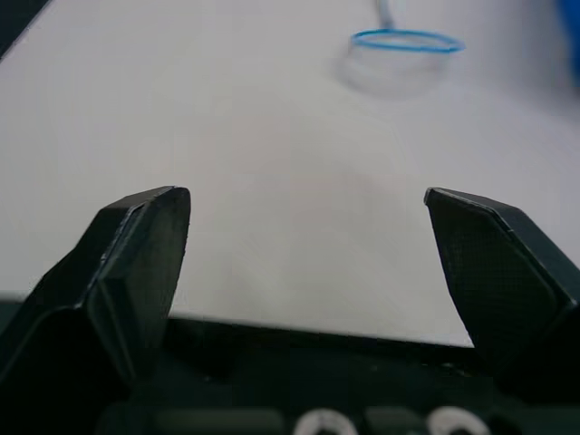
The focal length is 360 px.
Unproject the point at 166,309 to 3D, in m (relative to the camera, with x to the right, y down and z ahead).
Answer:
(-0.027, 0.020, 0.078)

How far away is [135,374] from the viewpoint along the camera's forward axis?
64 mm

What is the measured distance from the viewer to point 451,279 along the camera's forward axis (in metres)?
0.083

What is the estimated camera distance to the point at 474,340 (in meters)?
0.074

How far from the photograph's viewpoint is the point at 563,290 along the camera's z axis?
0.055 metres

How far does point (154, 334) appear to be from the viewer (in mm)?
70

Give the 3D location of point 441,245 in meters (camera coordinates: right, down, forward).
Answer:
(0.038, 0.007, 0.089)

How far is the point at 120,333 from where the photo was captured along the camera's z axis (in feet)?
0.195

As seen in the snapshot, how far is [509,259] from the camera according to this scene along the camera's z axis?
0.064 meters

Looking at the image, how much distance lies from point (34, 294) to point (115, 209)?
0.020 m

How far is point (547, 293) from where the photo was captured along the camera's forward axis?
2.24 inches

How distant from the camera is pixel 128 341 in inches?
2.41

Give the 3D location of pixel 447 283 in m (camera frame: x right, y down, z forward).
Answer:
(0.038, 0.016, 0.085)
